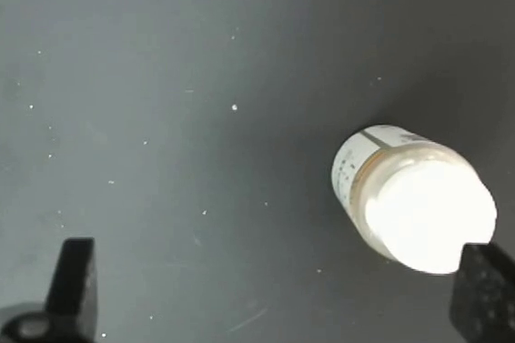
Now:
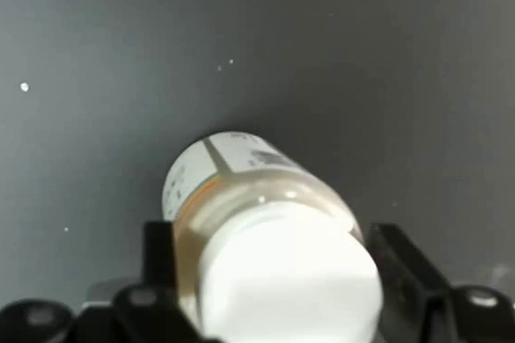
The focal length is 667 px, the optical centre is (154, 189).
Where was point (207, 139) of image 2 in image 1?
[363, 131]
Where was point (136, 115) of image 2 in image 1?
[310, 118]
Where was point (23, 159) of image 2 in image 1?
[233, 155]
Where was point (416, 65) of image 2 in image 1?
out of view
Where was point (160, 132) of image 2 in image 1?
[328, 129]
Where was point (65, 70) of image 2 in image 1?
[259, 92]
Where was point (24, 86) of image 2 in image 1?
[232, 105]
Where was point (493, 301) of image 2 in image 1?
on the gripper
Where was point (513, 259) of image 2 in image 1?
out of view
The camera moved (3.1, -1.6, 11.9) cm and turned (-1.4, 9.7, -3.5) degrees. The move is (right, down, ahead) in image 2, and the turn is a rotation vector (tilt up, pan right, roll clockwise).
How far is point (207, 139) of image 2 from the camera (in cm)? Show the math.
Same point in image 1: (363, 131)
Lens distortion: small
With the camera's turn undone = (363, 131) rotated by (1.4, -9.7, 3.5) degrees = (248, 126)
Parallax in x = 248 - 207 = 41 px
Pixels from centre = 248 - 154 = 94 px
Depth = (focal length * move right - pixels from centre * move ahead) / parallax = (667 * 3.1 - 94 * 11.9) / 41 = (2067.7 - 1118.6) / 41 = 949.1 / 41 = 23.1 cm
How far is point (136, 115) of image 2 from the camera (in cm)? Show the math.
Same point in image 1: (310, 118)
Lens distortion: small
With the camera's turn undone = (310, 118) rotated by (1.4, -9.7, 3.5) degrees = (199, 109)
Parallax in x = 199 - 136 = 63 px
Pixels from centre = 199 - 154 = 45 px
Depth = (focal length * move right - pixels from centre * move ahead) / parallax = (667 * 3.1 - 45 * 11.9) / 63 = (2067.7 - 535.5) / 63 = 1532.2 / 63 = 24.3 cm
